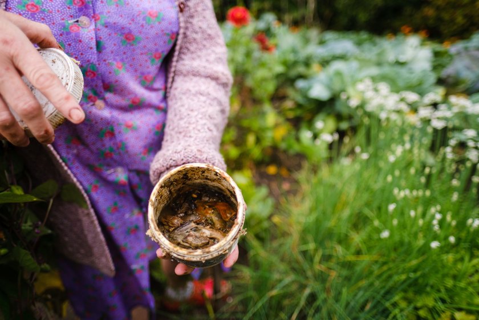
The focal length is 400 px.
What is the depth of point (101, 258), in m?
0.48
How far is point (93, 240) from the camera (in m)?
0.46
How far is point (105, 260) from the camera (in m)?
0.48
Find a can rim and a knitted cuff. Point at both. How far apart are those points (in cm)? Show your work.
Can rim: pixel (208, 250), depth ~ 31.9 cm
Knitted cuff: pixel (182, 158), depth ~ 38.4 cm
Difference in the image plane ~ 8.0 cm
Depth difference = 38.4 - 31.9 = 6.5 cm
Distance = sqrt(difference in the image plane**2 + depth difference**2) = sqrt(8.0**2 + 6.5**2) = 10.3 cm
